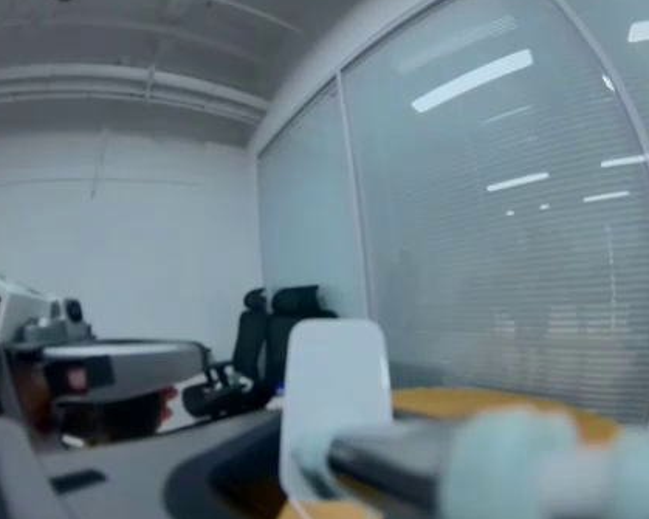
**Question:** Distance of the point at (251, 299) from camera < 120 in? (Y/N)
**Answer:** Y.

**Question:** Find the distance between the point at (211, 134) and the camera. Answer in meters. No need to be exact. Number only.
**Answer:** 2.01

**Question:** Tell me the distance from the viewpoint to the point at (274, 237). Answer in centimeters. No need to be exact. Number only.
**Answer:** 173

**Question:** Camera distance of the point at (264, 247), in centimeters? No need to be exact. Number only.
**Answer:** 189

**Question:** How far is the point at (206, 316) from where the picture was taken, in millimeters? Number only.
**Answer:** 1753

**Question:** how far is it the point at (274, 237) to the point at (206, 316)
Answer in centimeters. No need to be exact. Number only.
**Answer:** 85

